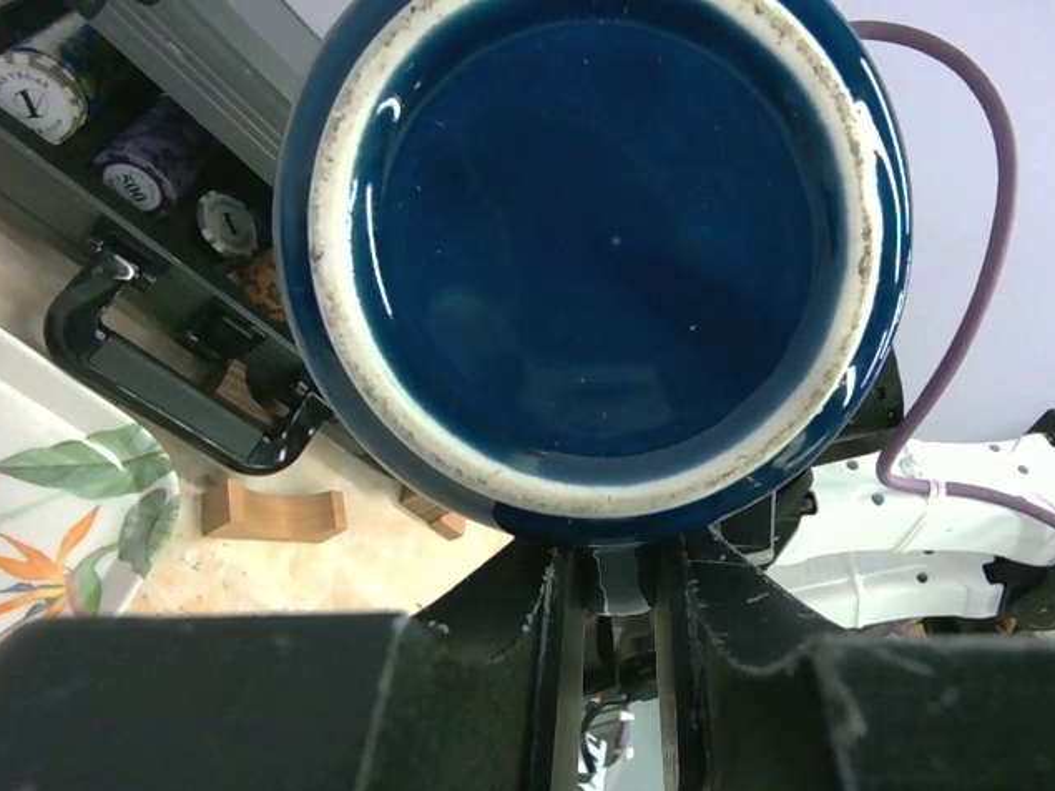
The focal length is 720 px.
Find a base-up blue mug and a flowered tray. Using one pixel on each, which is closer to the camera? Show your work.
Base-up blue mug: pixel (595, 211), depth: about 9.5 cm
Flowered tray: pixel (37, 474), depth: about 32.3 cm
Compare the depths: 9.5 < 32.3
Closer to the camera: base-up blue mug
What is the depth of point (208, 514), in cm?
38.3
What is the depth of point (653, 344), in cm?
9.7
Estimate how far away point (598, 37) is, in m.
0.090
